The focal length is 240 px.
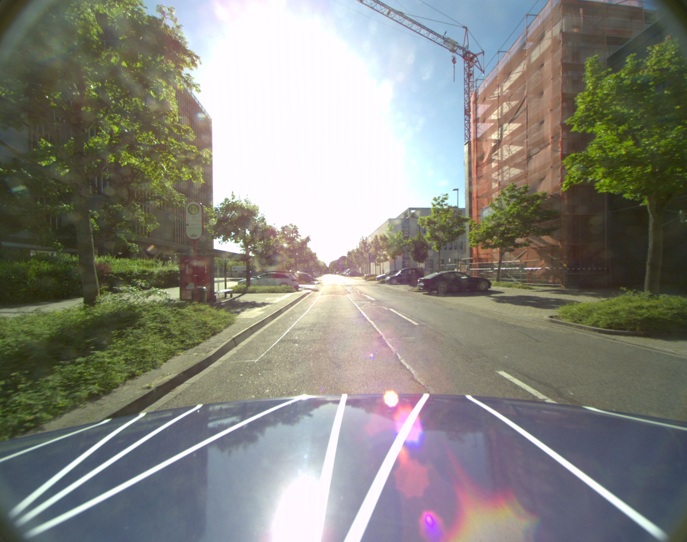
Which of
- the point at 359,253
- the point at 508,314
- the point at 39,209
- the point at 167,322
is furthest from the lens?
the point at 359,253

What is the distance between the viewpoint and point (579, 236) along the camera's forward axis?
56.4 ft

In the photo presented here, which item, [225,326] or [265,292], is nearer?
[225,326]

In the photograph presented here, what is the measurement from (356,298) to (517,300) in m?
8.20

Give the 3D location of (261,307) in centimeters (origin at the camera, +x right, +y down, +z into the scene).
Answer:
(-369, 147, 1063)

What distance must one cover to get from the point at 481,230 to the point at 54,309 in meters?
23.7

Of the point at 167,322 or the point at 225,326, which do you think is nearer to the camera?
the point at 167,322

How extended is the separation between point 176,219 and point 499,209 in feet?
126

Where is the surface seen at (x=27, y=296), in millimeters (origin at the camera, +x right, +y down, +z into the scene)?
(-13591, 960, 10348)

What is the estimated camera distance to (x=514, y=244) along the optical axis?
18142mm

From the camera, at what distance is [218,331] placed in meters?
5.86

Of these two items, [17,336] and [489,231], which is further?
[489,231]

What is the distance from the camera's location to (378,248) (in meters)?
36.8

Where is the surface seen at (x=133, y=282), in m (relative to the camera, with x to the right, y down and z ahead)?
(-14.08, 0.58, 16.05)

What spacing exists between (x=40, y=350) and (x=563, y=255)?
74.2ft

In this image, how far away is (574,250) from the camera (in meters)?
16.0

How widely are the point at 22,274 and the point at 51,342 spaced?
11.6m

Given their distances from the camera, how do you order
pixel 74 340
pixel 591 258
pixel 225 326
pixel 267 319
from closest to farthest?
pixel 74 340, pixel 225 326, pixel 267 319, pixel 591 258

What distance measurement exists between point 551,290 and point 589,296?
351cm

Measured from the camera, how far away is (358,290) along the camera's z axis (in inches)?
807

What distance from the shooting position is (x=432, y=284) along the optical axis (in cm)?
1461

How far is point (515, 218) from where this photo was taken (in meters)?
16.2

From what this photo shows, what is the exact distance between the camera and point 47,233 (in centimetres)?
1355
